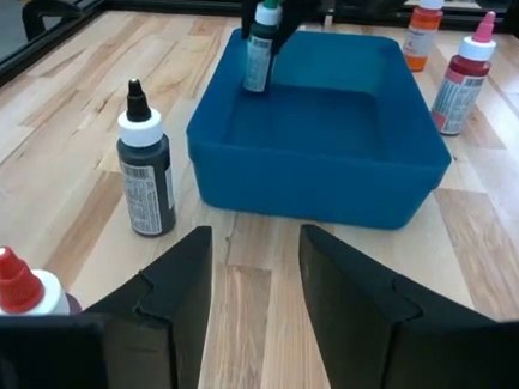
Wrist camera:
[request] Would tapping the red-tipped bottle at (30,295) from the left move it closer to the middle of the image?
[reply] yes
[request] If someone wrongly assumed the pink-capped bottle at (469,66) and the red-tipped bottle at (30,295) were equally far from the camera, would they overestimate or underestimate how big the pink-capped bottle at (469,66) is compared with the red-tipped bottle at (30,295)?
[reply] underestimate
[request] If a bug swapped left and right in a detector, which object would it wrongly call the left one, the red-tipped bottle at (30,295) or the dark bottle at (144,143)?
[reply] the dark bottle
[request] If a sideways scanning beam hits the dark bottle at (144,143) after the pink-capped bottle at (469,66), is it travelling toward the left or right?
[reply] left
